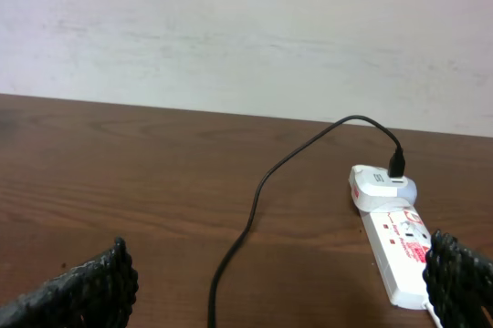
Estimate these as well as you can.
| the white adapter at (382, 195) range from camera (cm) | 32.4 |
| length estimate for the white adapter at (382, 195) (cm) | 15.3 |
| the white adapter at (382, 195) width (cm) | 5.9 |
